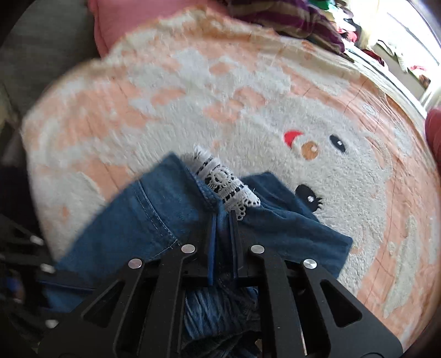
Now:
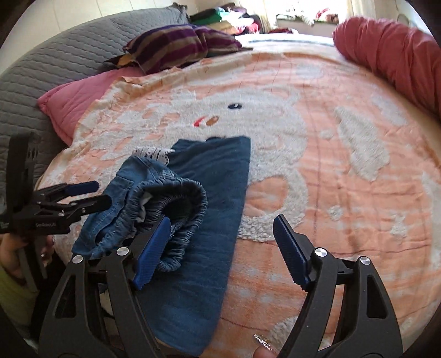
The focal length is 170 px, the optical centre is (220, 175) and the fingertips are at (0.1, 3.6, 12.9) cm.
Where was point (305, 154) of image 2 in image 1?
[369, 270]
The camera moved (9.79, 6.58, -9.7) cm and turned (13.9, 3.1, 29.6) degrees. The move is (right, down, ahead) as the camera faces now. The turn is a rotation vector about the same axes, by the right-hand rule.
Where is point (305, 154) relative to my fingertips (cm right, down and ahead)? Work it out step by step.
In image 1: (369, 270)
Lens distortion: too large to triangulate
Depth ≈ 20.5 cm
Right of the camera ≈ 11.3 cm
Down from the camera ≈ -2.9 cm
Offset = (right, down, depth) − fingertips = (11.3, -2.9, 20.5) − (0.1, 3.6, 12.9) = (11.2, -6.5, 7.6) cm
Would closing now pinch that exact spot? no
